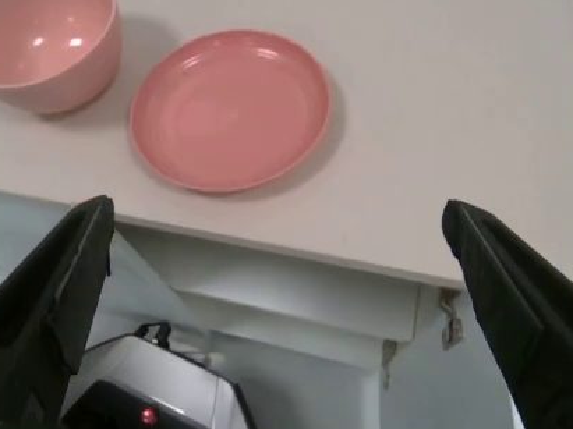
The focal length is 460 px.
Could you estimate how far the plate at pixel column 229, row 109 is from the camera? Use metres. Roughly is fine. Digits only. 0.44
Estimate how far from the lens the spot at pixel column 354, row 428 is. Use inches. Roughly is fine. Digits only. 39
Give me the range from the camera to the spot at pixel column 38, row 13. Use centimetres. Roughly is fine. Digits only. 43
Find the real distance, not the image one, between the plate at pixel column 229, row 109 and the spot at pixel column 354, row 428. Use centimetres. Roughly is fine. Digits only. 80
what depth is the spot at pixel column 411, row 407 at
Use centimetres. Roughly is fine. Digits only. 65
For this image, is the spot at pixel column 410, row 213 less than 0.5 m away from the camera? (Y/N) Y.
